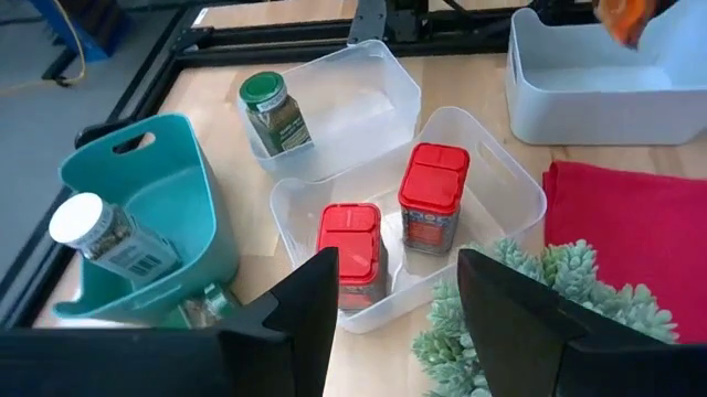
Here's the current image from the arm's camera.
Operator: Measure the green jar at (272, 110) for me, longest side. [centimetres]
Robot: The estimated length of the green jar at (272, 110) is 8.2 centimetres.
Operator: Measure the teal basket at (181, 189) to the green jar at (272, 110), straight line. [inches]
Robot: The 3D distance between the teal basket at (181, 189) and the green jar at (272, 110) comes to 6.8 inches.
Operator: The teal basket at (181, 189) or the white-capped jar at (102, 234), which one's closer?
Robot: Of the white-capped jar at (102, 234) and the teal basket at (181, 189), the camera is closer to the white-capped jar.
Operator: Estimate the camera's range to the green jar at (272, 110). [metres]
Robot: The green jar at (272, 110) has a depth from the camera of 0.345 metres.
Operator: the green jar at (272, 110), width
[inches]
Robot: The real width of the green jar at (272, 110) is roughly 2.0 inches.
